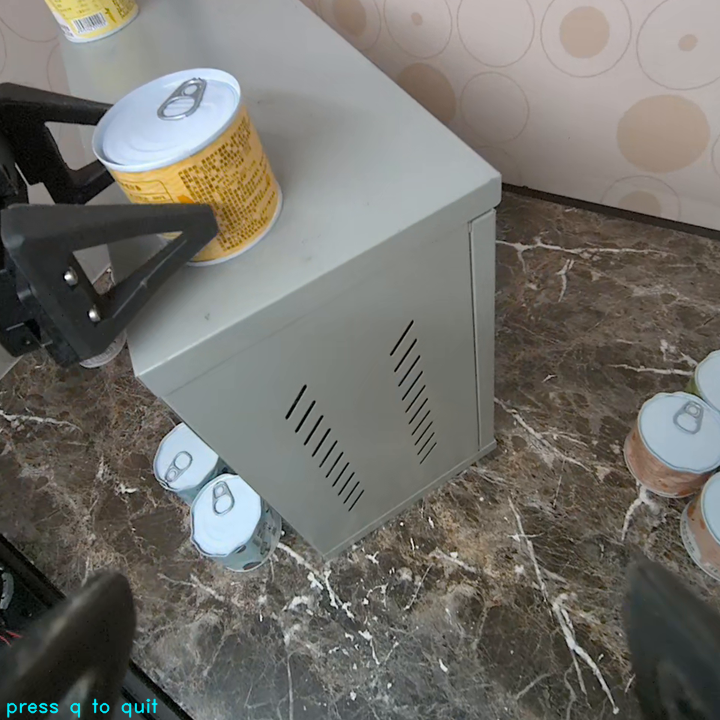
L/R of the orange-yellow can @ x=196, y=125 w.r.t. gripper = left
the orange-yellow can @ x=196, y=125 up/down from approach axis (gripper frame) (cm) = 5 up
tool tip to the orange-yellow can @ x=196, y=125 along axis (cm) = 18
